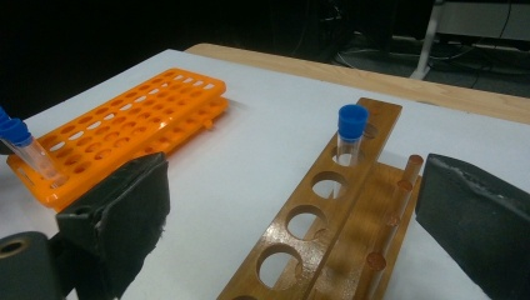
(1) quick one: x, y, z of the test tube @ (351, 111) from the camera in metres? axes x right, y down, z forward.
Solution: [0.051, -0.022, 0.158]
